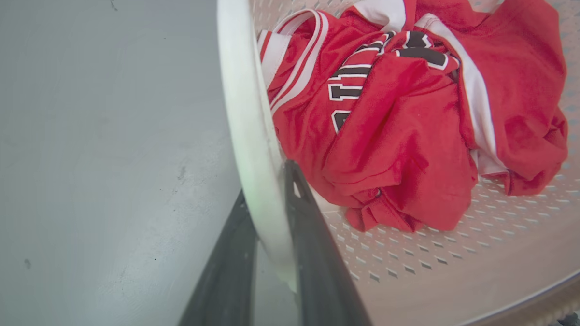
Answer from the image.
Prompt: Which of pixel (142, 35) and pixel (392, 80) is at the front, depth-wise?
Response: pixel (392, 80)

